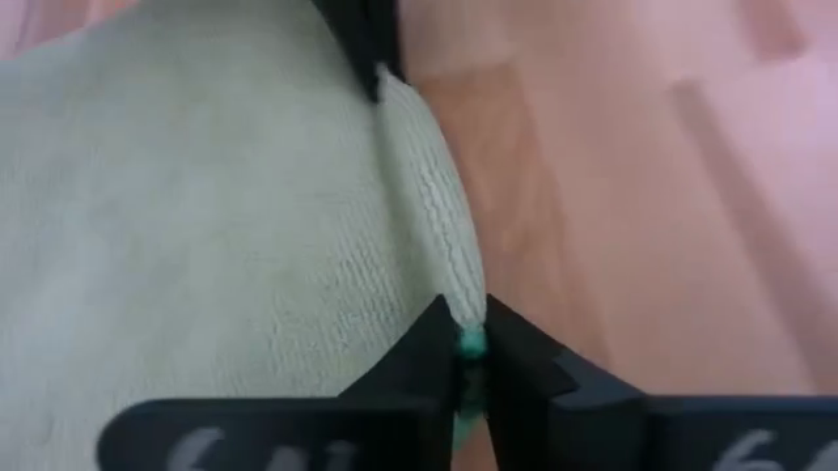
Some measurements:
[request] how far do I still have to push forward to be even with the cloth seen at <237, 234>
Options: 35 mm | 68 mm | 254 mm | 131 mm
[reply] 35 mm
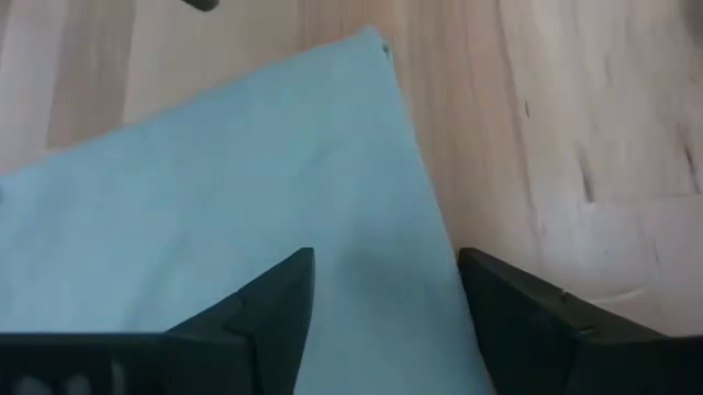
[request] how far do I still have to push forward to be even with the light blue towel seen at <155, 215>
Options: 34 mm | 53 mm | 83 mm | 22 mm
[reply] 34 mm
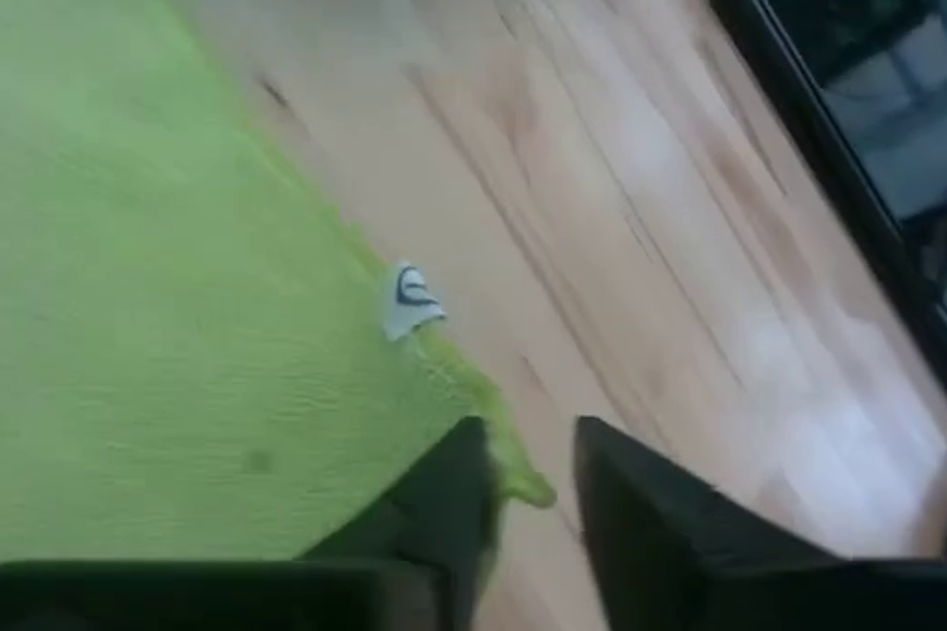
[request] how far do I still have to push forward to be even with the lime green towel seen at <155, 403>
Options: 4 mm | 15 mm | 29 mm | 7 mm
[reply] 29 mm
